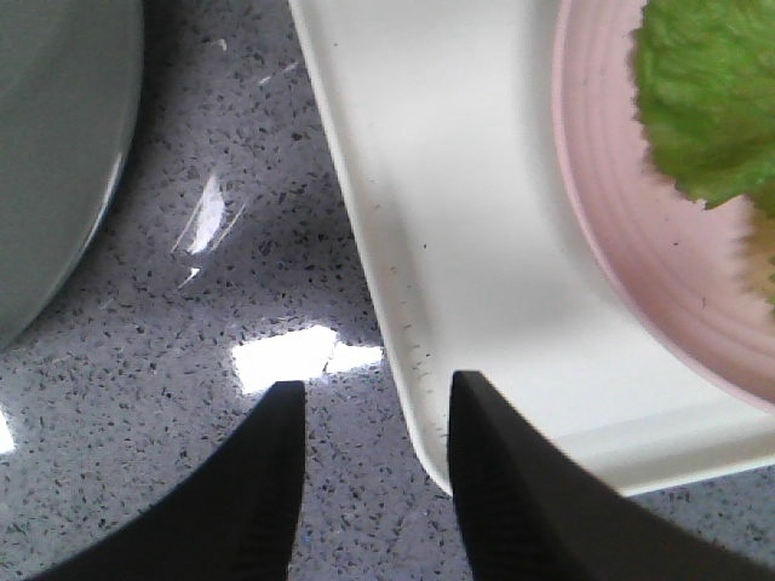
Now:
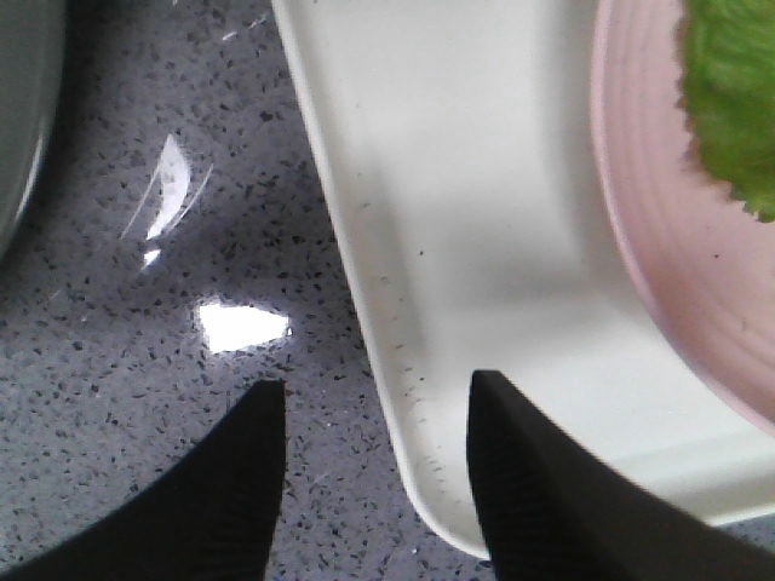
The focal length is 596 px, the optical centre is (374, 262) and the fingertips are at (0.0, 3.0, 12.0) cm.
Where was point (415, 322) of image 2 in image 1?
[421, 305]
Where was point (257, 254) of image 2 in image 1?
[288, 250]
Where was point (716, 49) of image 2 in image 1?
[662, 71]
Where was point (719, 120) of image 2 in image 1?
[669, 128]
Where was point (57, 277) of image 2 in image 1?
[125, 272]
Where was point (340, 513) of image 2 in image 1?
[360, 477]
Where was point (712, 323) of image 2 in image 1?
[676, 303]
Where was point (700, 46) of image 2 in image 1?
[649, 69]
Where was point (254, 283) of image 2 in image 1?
[286, 275]
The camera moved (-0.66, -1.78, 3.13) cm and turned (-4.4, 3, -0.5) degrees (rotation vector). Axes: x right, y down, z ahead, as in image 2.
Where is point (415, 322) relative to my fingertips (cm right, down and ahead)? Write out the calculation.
Same point in image 1: (421, 305)
Lens distortion: small
Without the rotation = (421, 305) rotated by (4.4, -3, 0.5) degrees = (389, 259)
Disparity in y = 259 - 322 = -63 px
Pixels from centre = 259 - 262 = -3 px
Depth = (focal length · move down - pixels from centre · move ahead) / disparity = (596 · (-1.78) - (-3) · 3.13) / (-63) = (-1060.88 - (-9.39)) / (-63) = -1051.49 / (-63) = 16.7 cm
Right of the camera = (x - centre x) · depth / focal length = (415 - 374) · 16.7 / 596 = 1.1 cm
Down from the camera = (y - centre y) · depth / focal length = (322 - 262) · 16.7 / 596 = 1.7 cm
Offset = (right, down, depth) - fingertips = (1.1, 1.7, 16.7) - (0.0, 3.0, 12.0) = (1.1, -1.3, 4.7) cm
Between the fingers? no
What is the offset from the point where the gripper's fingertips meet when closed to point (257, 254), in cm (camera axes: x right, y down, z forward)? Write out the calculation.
Same point in image 1: (288, 250)
Lens distortion: small
Without the rotation = (288, 250) rotated by (4.4, -3, 0.5) degrees = (256, 203)
Disparity in y = 203 - 254 = -51 px
Pixels from centre = 203 - 262 = -59 px
Depth = (focal length · move down - pixels from centre · move ahead) / disparity = (596 · (-1.78) - (-59) · 3.13) / (-51) = (-1060.88 - (-184.67)) / (-51) = -876.21 / (-51) = 17.2 cm
Right of the camera = (x - centre x) · depth / focal length = (257 - 374) · 17.2 / 596 = -3.4 cm
Down from the camera = (y - centre y) · depth / focal length = (254 - 262) · 17.2 / 596 = -0.2 cm
Offset = (right, down, depth) - fingertips = (-3.4, -0.2, 17.2) - (0.0, 3.0, 12.0) = (-3.4, -3.2, 5.2) cm
Between the fingers? no
